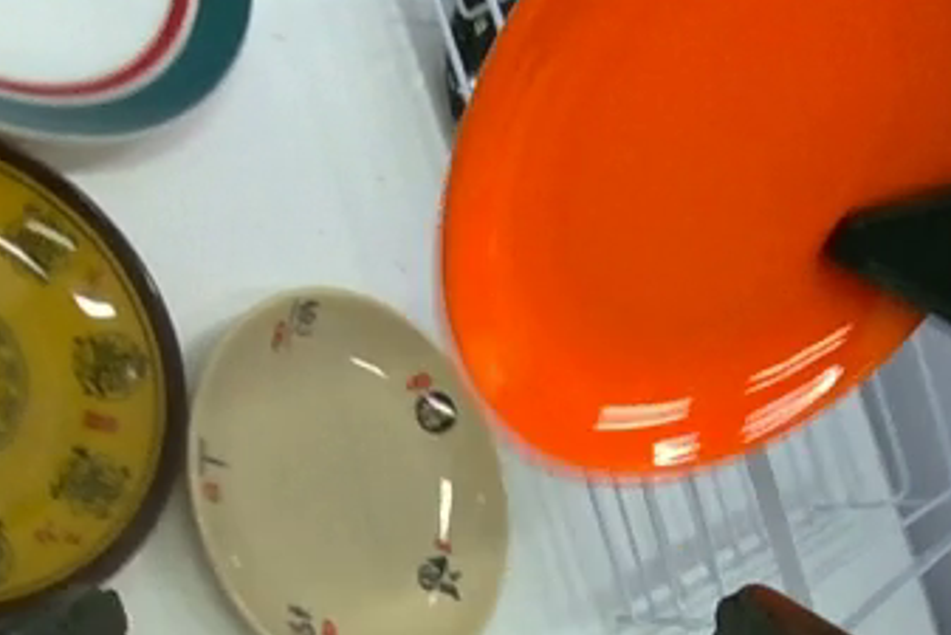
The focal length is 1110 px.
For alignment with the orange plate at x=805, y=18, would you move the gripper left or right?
right
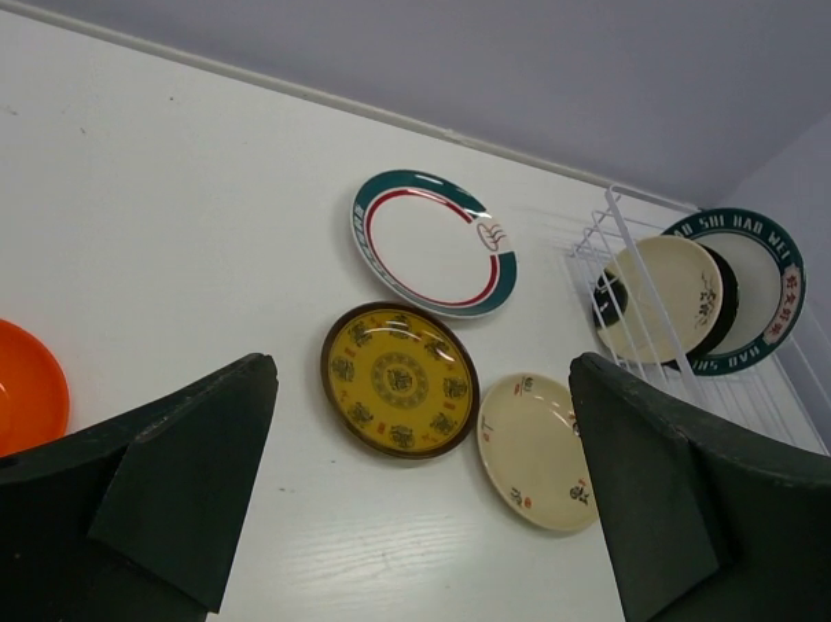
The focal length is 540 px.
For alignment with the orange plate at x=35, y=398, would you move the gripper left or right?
left
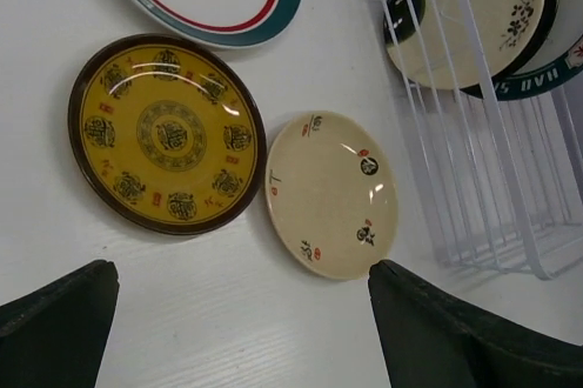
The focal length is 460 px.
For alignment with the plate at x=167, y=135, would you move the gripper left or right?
left
